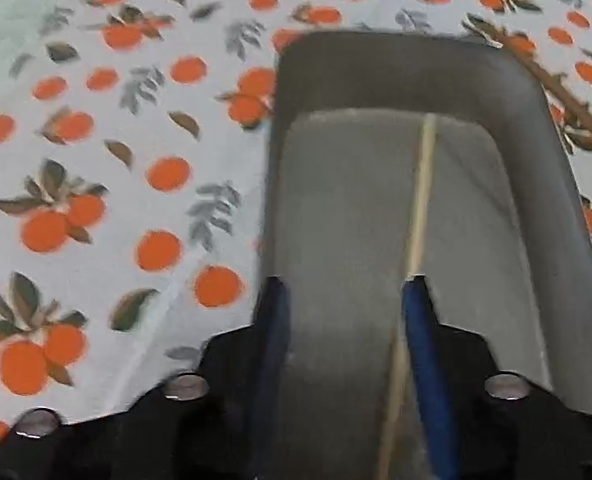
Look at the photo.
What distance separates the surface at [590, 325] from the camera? I'd estimate 16.2 cm.
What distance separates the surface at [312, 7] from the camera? I'd estimate 31.0 cm.
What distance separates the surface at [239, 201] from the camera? I'd estimate 23.5 cm.
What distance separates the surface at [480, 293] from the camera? I'd estimate 21.2 cm.
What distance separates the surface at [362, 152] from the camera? I'd estimate 24.7 cm.
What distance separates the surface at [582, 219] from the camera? I'd estimate 17.0 cm.
